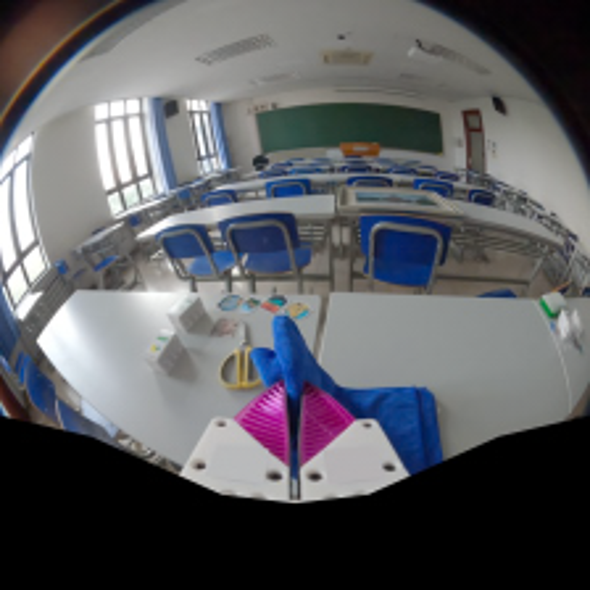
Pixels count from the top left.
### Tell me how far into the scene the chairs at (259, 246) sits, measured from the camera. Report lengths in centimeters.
109.0cm

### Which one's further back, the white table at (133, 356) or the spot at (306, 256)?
The spot at (306, 256)

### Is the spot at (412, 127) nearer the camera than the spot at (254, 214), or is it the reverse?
The spot at (254, 214)

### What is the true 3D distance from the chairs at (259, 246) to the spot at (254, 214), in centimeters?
17.4cm

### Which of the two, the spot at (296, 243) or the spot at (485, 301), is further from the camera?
The spot at (296, 243)

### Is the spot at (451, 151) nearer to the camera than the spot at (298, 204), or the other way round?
The spot at (298, 204)

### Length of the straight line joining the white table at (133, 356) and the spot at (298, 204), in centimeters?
103.4cm

